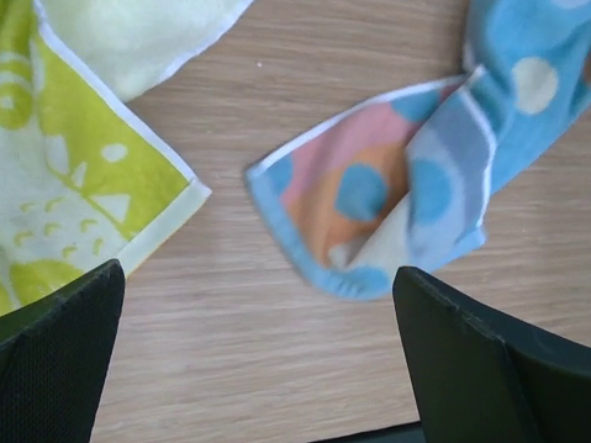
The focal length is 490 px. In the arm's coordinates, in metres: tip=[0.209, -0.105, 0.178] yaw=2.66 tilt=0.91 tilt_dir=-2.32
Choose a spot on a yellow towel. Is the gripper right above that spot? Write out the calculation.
Yellow towel: at (35, 182)
Spot straight below the gripper: (178, 236)
Offset right in the image ≈ -0.080 m
Offset up in the image ≈ 0.033 m
Image right, in the arm's axes = (cos(yaw), sin(yaw)) = (cos(2.66), sin(2.66)) = (-0.886, 0.463)
Image up, in the arm's axes = (-sin(yaw), cos(yaw)) = (-0.463, -0.886)
Move = offset right * image right + offset up * image up = -0.080 * (-0.886, 0.463) + 0.033 * (-0.463, -0.886) = (0.056, -0.066) m
Goal = tip + move = (0.209, -0.105) + (0.056, -0.066) = (0.265, -0.171) m
Length of the move = sqrt(0.056^2 + (-0.066)^2) = 0.087 m
Lined up (within 0.02 m)? 0.087 >= 0.02, so no
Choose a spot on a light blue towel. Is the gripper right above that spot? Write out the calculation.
Light blue towel: at (570, 3)
Spot straight below the gripper: (178, 236)
Offset right in the image ≈ 0.300 m
Offset up in the image ≈ 0.179 m
Image right, in the arm's axes = (cos(yaw), sin(yaw)) = (cos(2.66), sin(2.66)) = (-0.886, 0.463)
Image up, in the arm's axes = (-sin(yaw), cos(yaw)) = (-0.463, -0.886)
Move = offset right * image right + offset up * image up = 0.300 * (-0.886, 0.463) + 0.179 * (-0.463, -0.886) = (-0.349, -0.020) m
Goal = tip + move = (0.209, -0.105) + (-0.349, -0.020) = (-0.140, -0.125) m
Length of the move = sqrt((-0.349)^2 + (-0.020)^2) = 0.350 m
Lined up (within 0.02 m)? 0.350 >= 0.02, so no
